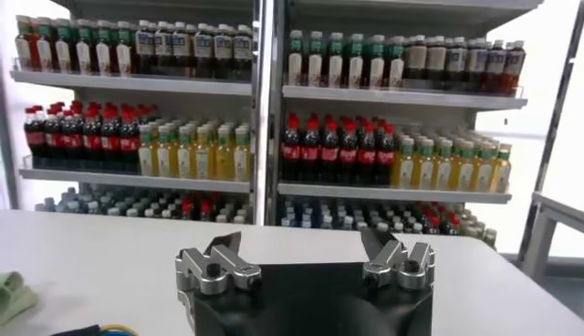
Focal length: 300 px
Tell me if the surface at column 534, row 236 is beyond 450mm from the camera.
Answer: yes
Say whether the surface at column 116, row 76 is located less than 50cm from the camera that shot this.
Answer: no
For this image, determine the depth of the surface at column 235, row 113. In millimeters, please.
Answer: approx. 1425mm
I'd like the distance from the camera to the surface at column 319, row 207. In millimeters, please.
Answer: approx. 1315mm
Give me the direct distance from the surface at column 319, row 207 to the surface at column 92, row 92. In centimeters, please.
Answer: approx. 119.0cm
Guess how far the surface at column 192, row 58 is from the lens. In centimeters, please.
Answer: approx. 110.7cm
